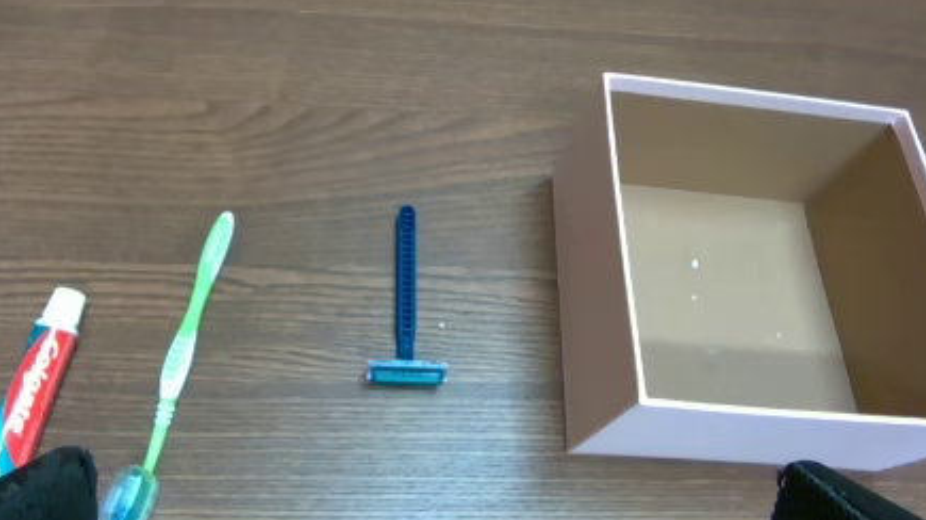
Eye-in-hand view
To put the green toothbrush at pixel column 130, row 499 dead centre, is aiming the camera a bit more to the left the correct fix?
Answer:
yes
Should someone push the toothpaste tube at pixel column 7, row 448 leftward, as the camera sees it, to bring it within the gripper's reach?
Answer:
no
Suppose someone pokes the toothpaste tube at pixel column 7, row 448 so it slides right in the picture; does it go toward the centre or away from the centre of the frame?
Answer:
toward the centre
